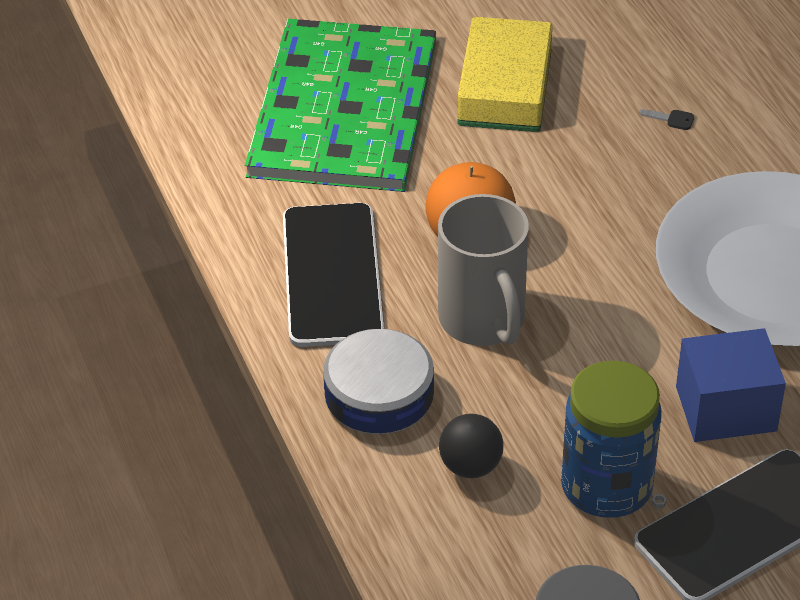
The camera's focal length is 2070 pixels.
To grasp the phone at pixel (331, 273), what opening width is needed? 0.07 m
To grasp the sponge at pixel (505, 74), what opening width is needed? 0.08 m
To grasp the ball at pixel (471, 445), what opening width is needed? 0.05 m
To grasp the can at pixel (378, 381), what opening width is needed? 0.08 m
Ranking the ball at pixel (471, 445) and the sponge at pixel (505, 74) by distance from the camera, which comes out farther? the sponge
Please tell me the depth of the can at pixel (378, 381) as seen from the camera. 1.58 m
